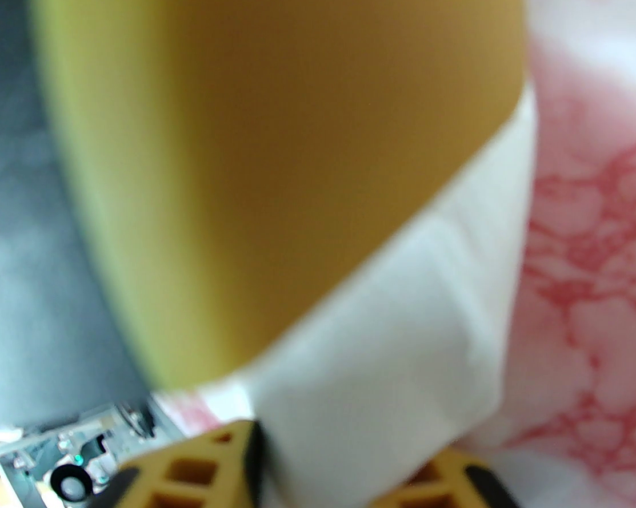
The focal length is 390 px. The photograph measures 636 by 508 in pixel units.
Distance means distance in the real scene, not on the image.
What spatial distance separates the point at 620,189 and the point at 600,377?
0.032 m

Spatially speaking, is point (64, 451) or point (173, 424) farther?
point (64, 451)

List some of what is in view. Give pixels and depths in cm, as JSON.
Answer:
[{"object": "rolled napkin", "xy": [392, 327], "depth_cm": 6.3}]

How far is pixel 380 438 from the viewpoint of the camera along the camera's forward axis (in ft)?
0.217

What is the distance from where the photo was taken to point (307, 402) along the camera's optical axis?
7.2 cm

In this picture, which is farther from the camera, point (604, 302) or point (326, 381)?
point (326, 381)

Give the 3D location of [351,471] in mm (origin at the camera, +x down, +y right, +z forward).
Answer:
(43, 7, 65)

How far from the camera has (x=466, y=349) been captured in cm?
6.3

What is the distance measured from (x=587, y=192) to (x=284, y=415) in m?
0.071

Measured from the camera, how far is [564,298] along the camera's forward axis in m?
0.052

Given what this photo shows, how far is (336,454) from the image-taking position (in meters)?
0.067

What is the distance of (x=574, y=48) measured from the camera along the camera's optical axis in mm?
40

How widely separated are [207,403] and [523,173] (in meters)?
0.183

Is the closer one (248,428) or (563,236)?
(563,236)

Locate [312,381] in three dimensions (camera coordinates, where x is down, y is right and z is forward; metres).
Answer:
(0.025, -0.001, 0.072)

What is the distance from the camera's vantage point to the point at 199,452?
6.9cm

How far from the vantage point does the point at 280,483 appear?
3.01 inches

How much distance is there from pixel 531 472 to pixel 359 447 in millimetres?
41
